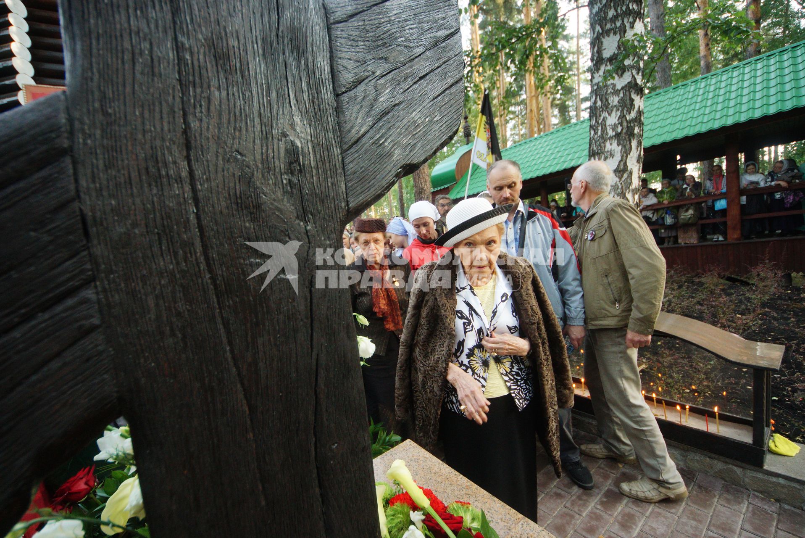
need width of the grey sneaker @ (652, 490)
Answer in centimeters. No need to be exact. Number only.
10
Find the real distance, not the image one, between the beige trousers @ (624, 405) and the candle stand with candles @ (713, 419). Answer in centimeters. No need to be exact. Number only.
55
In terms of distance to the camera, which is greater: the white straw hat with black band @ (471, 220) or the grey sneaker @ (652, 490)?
grey sneaker
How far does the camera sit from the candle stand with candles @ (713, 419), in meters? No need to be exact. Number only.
2.16
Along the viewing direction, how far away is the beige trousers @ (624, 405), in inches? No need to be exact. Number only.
79
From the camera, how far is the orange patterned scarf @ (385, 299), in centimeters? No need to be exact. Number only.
239
